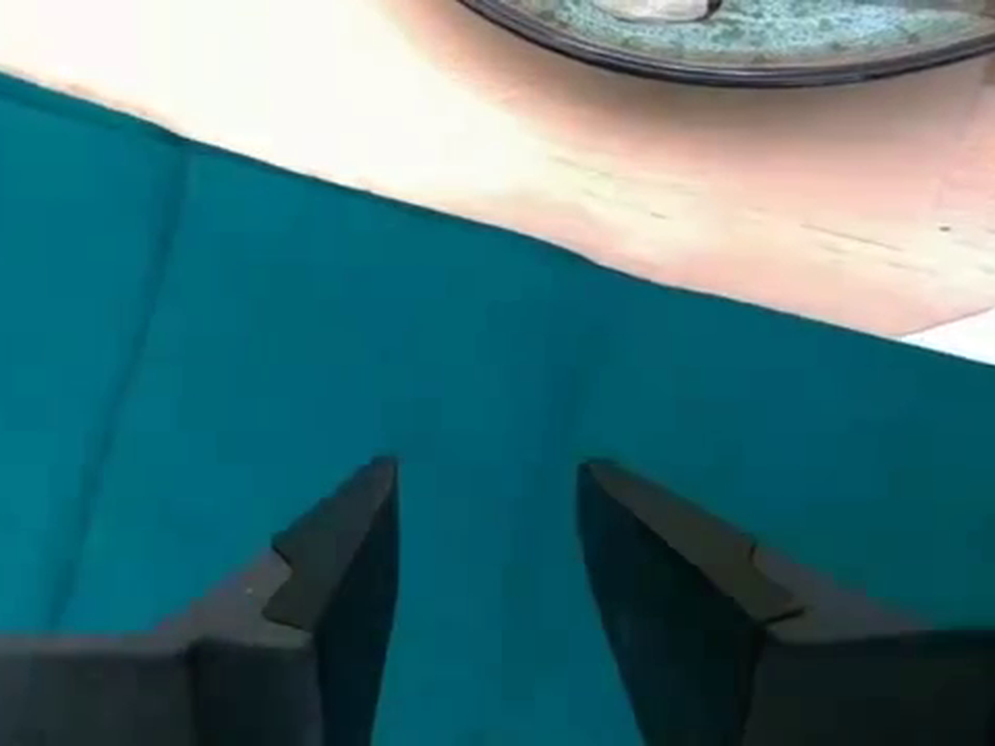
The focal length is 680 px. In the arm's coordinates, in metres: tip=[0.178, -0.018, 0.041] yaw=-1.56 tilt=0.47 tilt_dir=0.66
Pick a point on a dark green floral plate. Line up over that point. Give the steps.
Dark green floral plate: at (714, 42)
Going straight down, the gripper lands at: (543, 454)
Gap right in the image ≈ 0.037 m
Gap up in the image ≈ 0.087 m
Image right, in the arm's axes = (cos(yaw), sin(yaw)) = (cos(-1.56), sin(-1.56)) = (0.011, -1.000)
Image up, in the arm's axes = (-sin(yaw), cos(yaw)) = (1.000, 0.011)
Move = gap right × image right + gap up × image up = 0.037 × (0.011, -1.000) + 0.087 × (1.000, 0.011) = (0.087, -0.036) m
Goal = tip + move = (0.178, -0.018) + (0.087, -0.036) = (0.265, -0.054) m
Distance to move = √(0.087² + (-0.036)²) = 0.094 m
Lined up already (within 0.02 m)? 0.094 ≥ 0.02, so no
